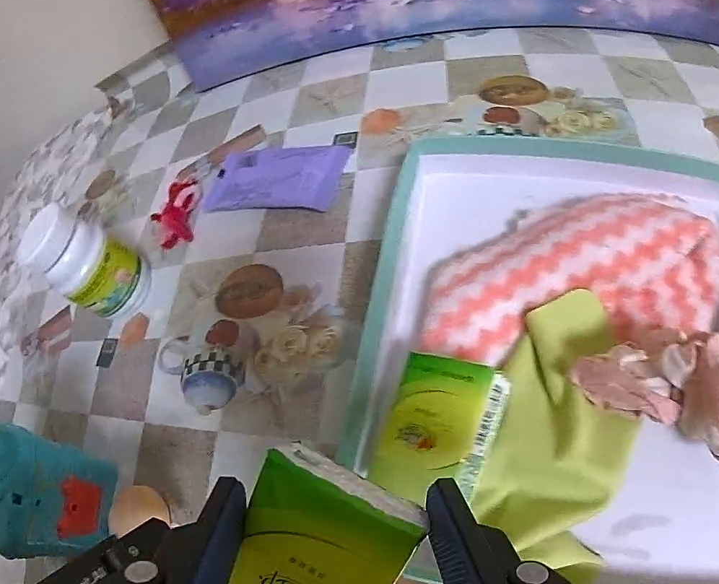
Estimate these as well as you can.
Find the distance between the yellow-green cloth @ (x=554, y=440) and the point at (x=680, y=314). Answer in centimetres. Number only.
9.6
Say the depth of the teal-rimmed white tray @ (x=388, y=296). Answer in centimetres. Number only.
23.1
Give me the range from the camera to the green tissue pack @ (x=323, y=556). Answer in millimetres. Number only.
93
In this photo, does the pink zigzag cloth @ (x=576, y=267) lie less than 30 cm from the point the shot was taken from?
Yes
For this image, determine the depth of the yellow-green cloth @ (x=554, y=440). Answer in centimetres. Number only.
16.2
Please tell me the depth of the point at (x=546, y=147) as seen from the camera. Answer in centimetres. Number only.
23.5
